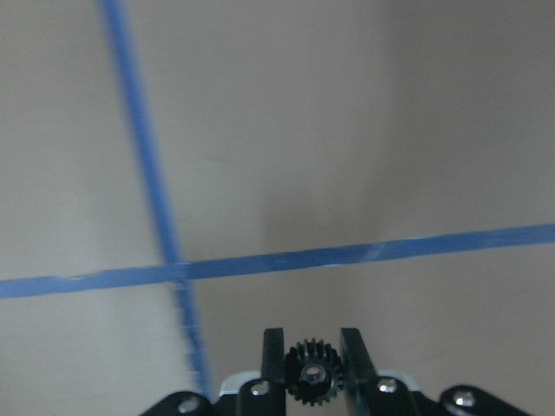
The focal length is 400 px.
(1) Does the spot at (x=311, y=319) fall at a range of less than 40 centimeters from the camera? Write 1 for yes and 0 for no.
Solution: 1
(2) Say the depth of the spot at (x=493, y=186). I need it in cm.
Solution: ~20.5 centimeters
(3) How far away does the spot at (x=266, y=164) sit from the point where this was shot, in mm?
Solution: ~205 millimeters
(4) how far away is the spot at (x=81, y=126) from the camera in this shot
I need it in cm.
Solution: ~20.3 centimeters
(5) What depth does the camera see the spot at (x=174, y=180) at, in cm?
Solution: ~20.8 centimeters
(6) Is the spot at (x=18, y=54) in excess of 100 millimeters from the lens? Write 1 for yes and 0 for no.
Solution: 1
